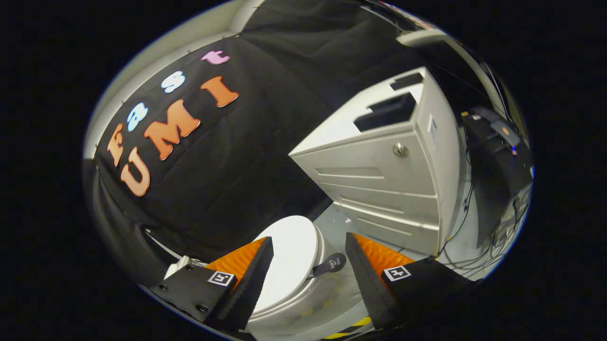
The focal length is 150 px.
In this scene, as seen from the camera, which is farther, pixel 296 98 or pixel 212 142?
pixel 296 98

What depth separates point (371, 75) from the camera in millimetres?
968

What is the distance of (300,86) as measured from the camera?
1.108 m

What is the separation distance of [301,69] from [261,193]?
1.232m

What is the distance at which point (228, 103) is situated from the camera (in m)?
0.909

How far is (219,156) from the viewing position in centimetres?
94.7

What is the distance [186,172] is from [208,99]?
2.099 ft

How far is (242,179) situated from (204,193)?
33.1cm

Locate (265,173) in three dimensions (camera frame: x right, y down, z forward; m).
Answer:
(-0.321, 0.000, 1.142)

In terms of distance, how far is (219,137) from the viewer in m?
0.925

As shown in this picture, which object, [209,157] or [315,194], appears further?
[315,194]

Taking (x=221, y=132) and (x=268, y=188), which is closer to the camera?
(x=221, y=132)

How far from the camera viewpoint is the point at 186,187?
0.843m

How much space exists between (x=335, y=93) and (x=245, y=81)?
2.466ft

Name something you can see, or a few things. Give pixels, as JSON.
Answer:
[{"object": "boxy white cabinet", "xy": [380, 185]}, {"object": "small round metal knob", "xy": [400, 149]}]

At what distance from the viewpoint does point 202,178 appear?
2.964 feet

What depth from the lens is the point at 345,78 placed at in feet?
3.323

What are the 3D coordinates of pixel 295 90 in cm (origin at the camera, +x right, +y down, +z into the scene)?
(-10.3, -80.4, 112.0)
